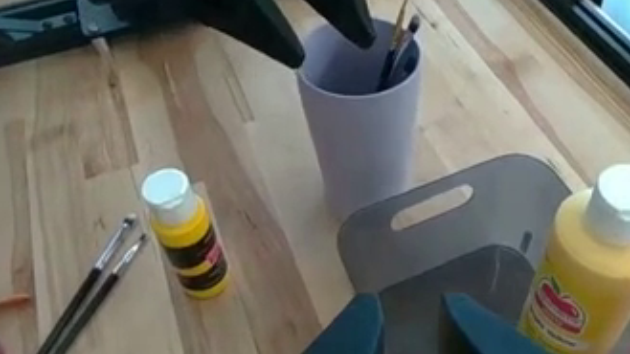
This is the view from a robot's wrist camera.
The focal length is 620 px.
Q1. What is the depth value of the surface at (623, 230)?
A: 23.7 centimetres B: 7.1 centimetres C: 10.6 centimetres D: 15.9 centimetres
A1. A: 23.7 centimetres

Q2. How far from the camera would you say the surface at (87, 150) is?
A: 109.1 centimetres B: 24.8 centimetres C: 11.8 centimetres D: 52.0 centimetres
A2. D: 52.0 centimetres

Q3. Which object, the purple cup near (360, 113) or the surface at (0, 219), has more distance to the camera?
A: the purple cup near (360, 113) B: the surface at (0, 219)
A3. B: the surface at (0, 219)

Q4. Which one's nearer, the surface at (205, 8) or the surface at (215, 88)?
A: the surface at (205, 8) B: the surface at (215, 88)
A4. A: the surface at (205, 8)

